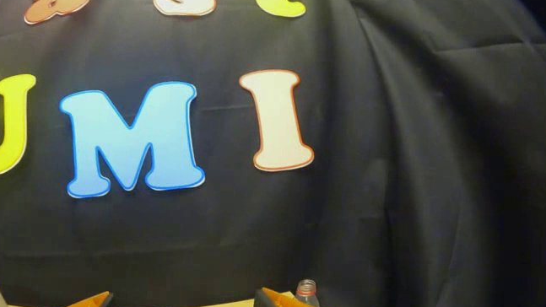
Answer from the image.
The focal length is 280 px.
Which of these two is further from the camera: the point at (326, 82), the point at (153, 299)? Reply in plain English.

Of the point at (326, 82) and the point at (153, 299), the camera is farther from the point at (326, 82).

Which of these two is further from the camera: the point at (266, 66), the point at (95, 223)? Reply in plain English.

Of the point at (266, 66) and the point at (95, 223), the camera is farther from the point at (266, 66).

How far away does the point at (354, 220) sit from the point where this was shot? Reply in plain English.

From the viewpoint of this photo, the point at (354, 220) is 72.6 cm away.

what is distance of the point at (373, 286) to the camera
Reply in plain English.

The point at (373, 286) lies at roughly 72.8 cm from the camera.

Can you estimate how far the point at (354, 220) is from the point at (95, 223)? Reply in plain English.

Between the point at (95, 223) and the point at (354, 220), the distance is 68.0 cm.

